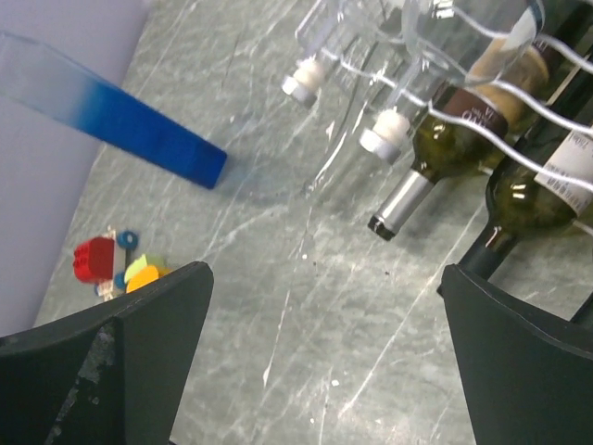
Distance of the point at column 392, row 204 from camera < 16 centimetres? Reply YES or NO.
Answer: NO
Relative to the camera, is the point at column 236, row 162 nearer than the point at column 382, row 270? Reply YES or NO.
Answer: NO
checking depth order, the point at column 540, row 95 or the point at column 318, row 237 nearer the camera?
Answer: the point at column 540, row 95
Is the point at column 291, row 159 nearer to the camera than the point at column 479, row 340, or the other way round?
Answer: the point at column 479, row 340
